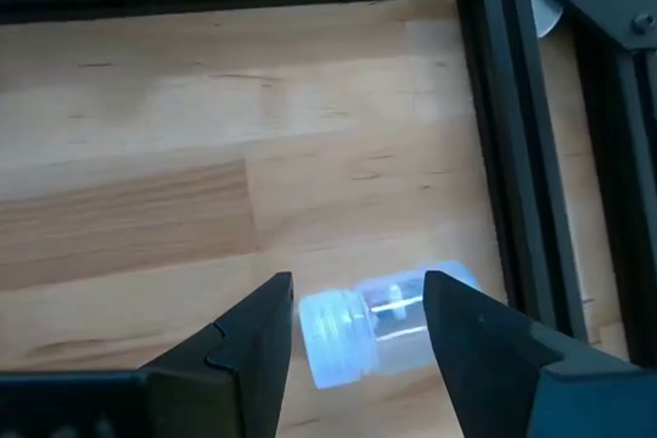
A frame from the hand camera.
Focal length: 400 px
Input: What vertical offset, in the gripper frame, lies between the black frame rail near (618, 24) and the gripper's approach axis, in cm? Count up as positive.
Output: 7.4
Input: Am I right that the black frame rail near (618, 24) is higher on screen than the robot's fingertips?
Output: yes
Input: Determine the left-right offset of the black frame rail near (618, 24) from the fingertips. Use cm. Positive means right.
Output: 10.7
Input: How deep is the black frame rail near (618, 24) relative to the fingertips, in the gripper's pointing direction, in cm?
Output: 8.0
